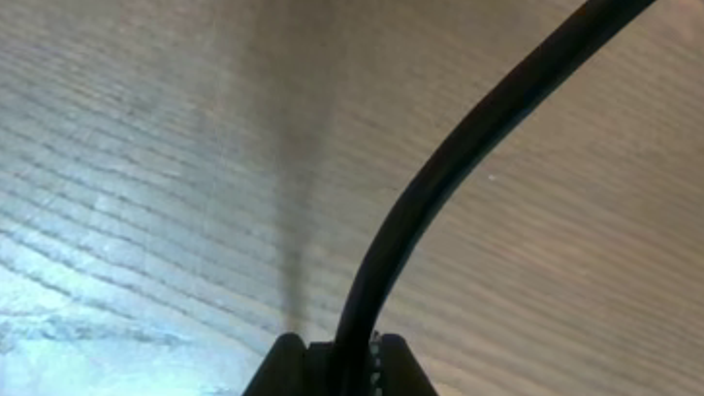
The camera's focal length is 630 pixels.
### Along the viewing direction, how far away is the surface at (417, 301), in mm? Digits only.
250

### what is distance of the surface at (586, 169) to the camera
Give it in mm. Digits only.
255

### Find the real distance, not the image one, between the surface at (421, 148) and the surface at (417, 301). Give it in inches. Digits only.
2.4

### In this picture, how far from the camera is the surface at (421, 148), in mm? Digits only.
238

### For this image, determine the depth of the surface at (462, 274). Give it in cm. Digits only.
25.2

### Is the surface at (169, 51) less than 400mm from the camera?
yes

